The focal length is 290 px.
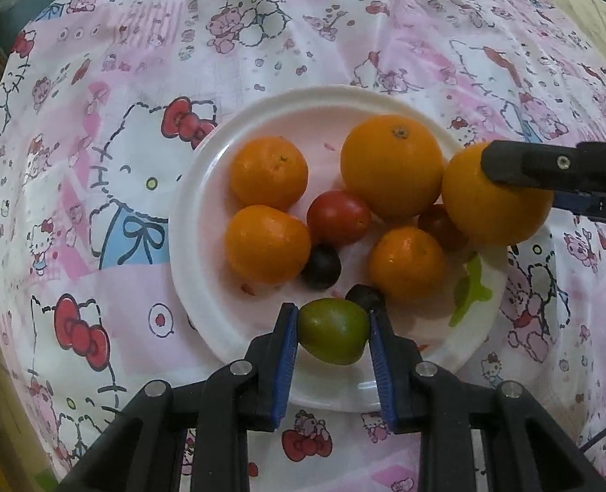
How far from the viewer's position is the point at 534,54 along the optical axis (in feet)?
0.698

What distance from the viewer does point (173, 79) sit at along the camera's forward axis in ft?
0.636

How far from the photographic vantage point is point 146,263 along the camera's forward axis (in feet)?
0.483

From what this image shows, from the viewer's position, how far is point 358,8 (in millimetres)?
222

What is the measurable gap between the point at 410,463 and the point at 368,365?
0.074 meters

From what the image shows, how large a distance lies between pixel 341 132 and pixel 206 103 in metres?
0.102

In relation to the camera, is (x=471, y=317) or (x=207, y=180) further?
(x=207, y=180)

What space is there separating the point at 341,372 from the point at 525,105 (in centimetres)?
29.3

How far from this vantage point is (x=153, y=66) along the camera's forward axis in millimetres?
198

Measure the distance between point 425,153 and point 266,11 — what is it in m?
0.208

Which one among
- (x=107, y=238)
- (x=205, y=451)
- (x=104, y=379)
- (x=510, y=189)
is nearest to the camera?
(x=205, y=451)

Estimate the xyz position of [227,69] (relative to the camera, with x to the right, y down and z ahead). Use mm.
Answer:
(-65, -142, 198)

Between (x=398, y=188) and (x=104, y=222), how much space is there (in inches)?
6.66

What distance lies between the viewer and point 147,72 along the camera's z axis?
195mm

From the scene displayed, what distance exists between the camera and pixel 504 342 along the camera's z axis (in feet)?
0.474

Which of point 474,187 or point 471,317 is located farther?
point 471,317

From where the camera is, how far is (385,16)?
0.693 feet

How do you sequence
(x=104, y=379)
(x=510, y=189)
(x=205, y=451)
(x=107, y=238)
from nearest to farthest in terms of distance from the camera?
(x=205, y=451), (x=510, y=189), (x=104, y=379), (x=107, y=238)

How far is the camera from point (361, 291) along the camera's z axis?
144mm

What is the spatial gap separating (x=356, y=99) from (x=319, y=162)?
0.176 ft

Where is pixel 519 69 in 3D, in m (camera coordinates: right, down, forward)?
(0.238, -0.202, 0.211)

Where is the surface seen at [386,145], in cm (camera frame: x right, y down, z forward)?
(4.1, -5.0, 13.3)

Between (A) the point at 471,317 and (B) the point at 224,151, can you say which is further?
(B) the point at 224,151
